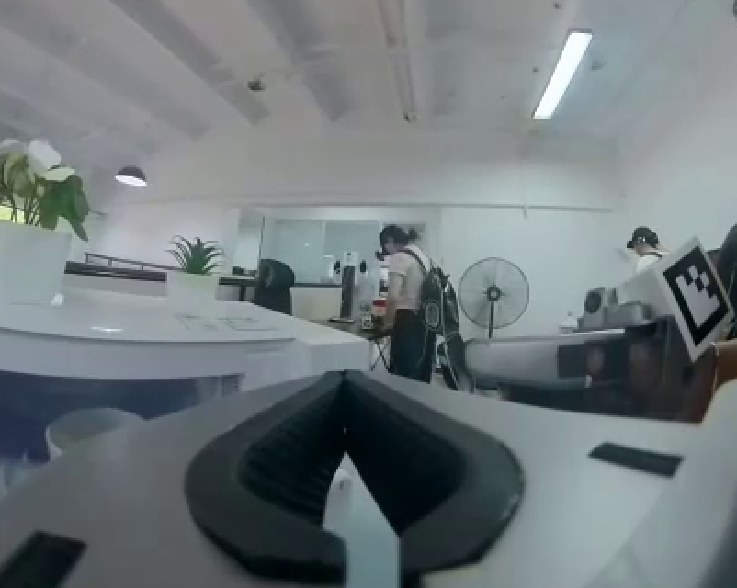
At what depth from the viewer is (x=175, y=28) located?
1721mm

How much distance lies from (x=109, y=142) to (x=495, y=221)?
6.513 m

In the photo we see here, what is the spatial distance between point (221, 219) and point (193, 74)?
91.43 inches

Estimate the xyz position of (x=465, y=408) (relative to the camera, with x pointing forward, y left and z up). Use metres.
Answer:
(0.079, -0.028, -0.034)

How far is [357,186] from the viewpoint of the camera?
360.4 cm

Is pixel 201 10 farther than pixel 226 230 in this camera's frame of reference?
No

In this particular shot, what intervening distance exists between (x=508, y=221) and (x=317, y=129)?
3041 millimetres

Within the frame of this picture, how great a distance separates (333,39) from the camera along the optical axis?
2.110m

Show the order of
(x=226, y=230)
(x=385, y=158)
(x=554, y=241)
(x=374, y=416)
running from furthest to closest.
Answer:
(x=226, y=230), (x=385, y=158), (x=554, y=241), (x=374, y=416)

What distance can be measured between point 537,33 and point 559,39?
25.7cm

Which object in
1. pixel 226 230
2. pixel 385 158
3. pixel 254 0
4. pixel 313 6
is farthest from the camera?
pixel 226 230

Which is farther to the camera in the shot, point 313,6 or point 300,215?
point 300,215

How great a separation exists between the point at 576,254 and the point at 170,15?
547.3 cm

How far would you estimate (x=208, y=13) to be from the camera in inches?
63.67

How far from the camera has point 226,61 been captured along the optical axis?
2332 millimetres

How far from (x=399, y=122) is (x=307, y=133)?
1431 millimetres

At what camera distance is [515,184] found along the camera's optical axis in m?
3.177

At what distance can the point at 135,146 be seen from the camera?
11.641 ft

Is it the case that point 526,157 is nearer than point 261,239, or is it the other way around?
point 526,157

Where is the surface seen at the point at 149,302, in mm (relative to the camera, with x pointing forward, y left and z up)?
(298, 277, -23)

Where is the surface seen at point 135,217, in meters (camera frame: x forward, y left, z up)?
(4.253, 4.638, 1.303)

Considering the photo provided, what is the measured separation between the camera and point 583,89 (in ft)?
7.339

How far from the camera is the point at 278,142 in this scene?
3.768 metres
